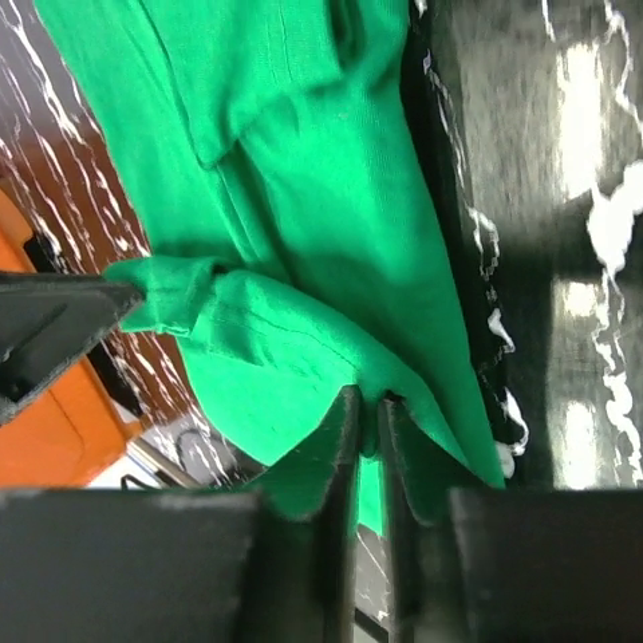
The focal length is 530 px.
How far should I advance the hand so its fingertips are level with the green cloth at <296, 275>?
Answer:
Around 2.4 in forward.
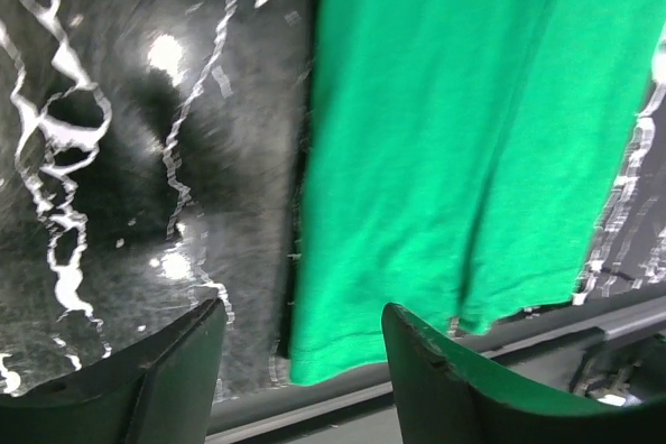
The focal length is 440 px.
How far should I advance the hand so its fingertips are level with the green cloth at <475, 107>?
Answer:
Around 4.0 in forward.
